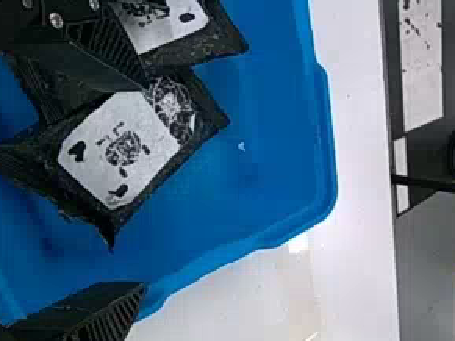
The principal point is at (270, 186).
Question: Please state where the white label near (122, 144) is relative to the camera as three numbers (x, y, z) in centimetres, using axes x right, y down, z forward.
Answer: (-9.2, -2.6, 21.0)

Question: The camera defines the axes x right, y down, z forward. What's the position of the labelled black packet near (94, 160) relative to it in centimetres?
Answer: (-10.5, -1.6, 20.0)

